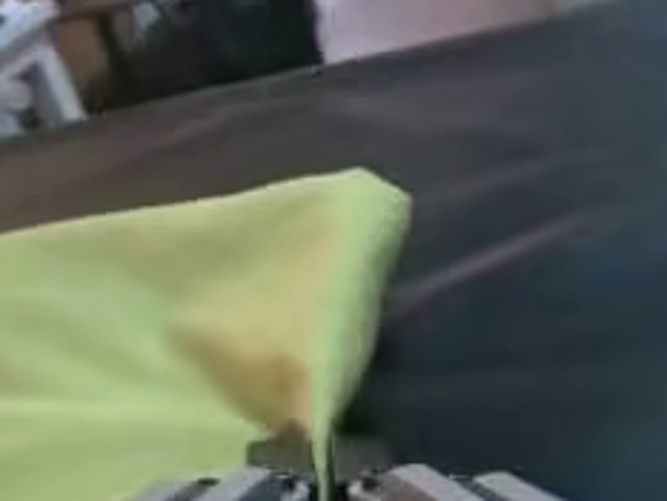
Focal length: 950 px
Q: In this picture, how far from the camera is the point at (488,133)? Give it in cm.
A: About 40.0 centimeters
Q: In this picture, how far from the camera is the point at (462,287)? Give it in cm.
A: About 30.7 centimeters
Q: In this picture, how far from the camera is the point at (81,138)? Give it in cm.
A: About 57.9 centimeters
Q: In this picture, how far from the camera is the point at (150,78)? Give it in cm.
A: About 195.4 centimeters
Q: In this picture, how far from the camera is the point at (1,147)? Give it in cm.
A: About 62.1 centimeters
Q: In this picture, how far from the camera is the point at (187,304)? Give it in cm.
A: About 28.1 centimeters
Q: If I'm looking through this camera, how far away is the point at (648,336)? Give it in cm.
A: About 25.9 centimeters
Q: Find the distance between the point at (488,133) and the point at (81,138). Give it in cm.
A: About 28.6 centimeters
